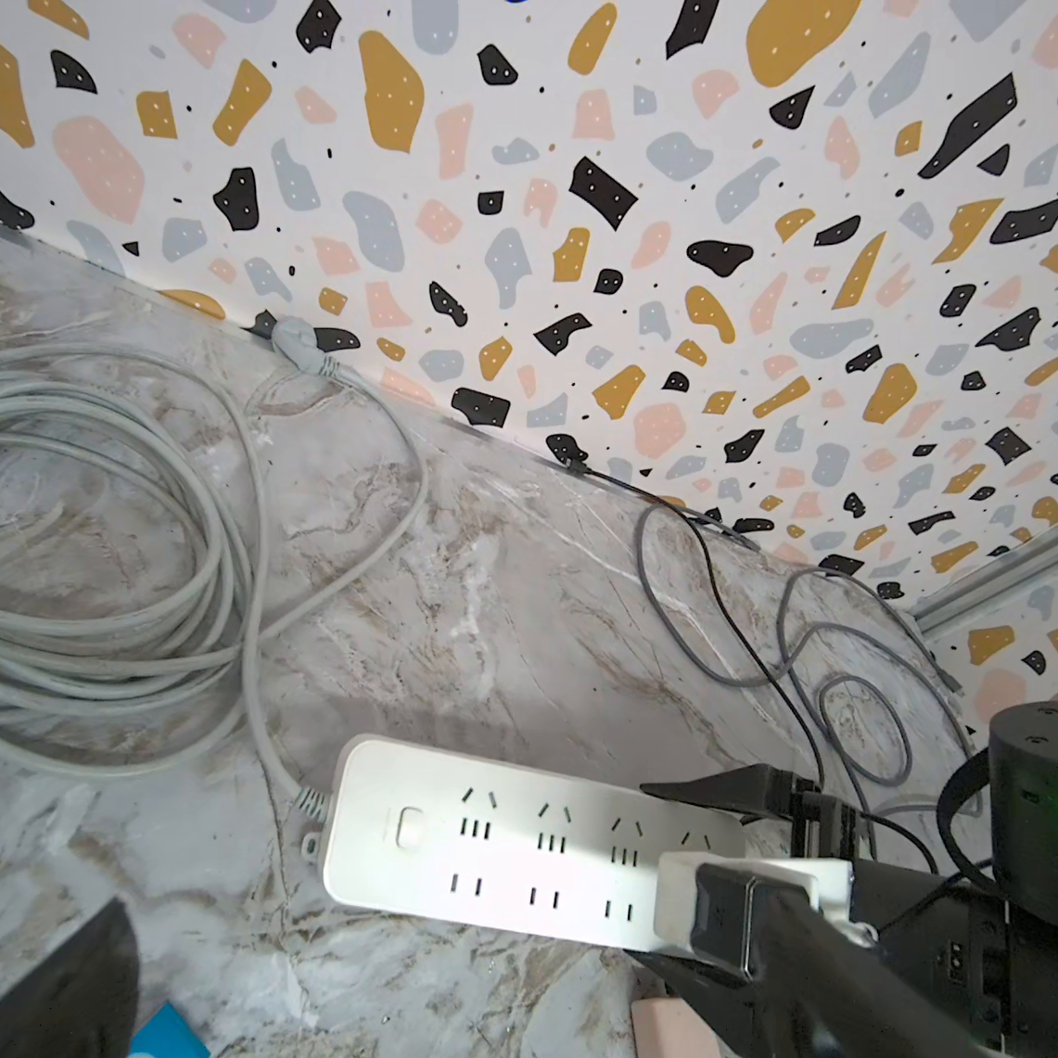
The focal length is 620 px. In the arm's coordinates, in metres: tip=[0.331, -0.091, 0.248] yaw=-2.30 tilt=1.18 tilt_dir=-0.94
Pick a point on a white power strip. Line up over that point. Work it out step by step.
White power strip: at (470, 840)
Spot straight below the gripper: (195, 1040)
Error right in the image ≈ 0.094 m
Error up in the image ≈ 0.069 m
Image right, in the arm's axes = (cos(yaw), sin(yaw)) = (cos(-2.30), sin(-2.30)) = (-0.666, -0.746)
Image up, in the arm's axes = (-sin(yaw), cos(yaw)) = (0.746, -0.666)
Move = error right × image right + error up × image up = 0.094 × (-0.666, -0.746) + 0.069 × (0.746, -0.666) = (-0.011, -0.116) m
Goal = tip + move = (0.331, -0.091) + (-0.011, -0.116) = (0.320, -0.207) m
Distance to move = √((-0.011)² + (-0.116)²) = 0.117 m
Lined up to begin with (within 0.02 m)? 0.117 ≥ 0.02, so no
